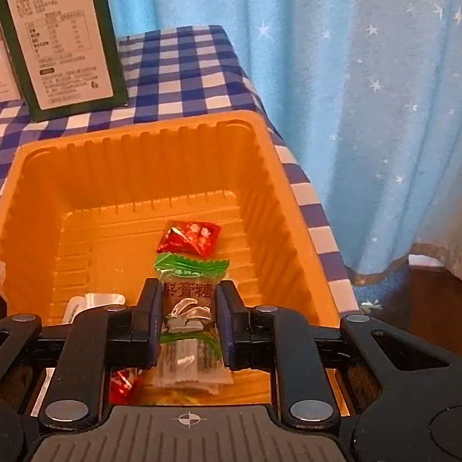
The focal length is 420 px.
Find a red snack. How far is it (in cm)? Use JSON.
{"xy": [194, 238], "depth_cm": 31.5}
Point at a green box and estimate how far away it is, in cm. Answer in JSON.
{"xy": [51, 1], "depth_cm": 40.4}
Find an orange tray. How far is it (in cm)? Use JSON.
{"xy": [85, 208], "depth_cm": 37.5}
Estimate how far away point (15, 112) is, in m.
0.53
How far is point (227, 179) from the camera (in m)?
0.37
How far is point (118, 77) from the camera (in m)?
0.48
